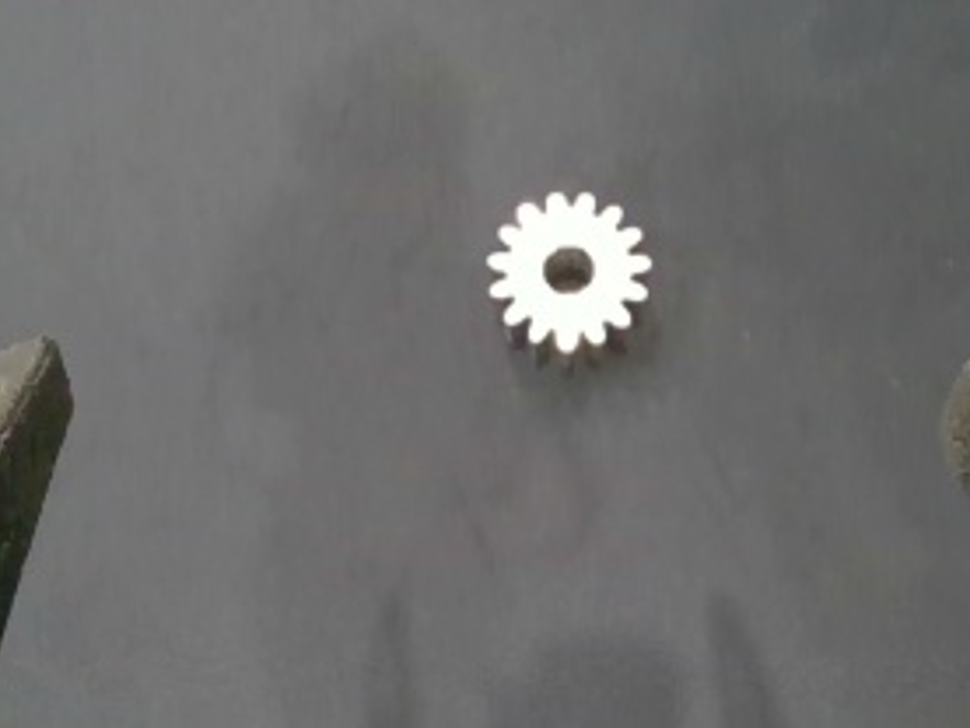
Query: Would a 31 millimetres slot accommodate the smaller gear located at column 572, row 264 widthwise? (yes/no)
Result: no
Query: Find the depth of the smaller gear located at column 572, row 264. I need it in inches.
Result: Approximately 14.5 inches.
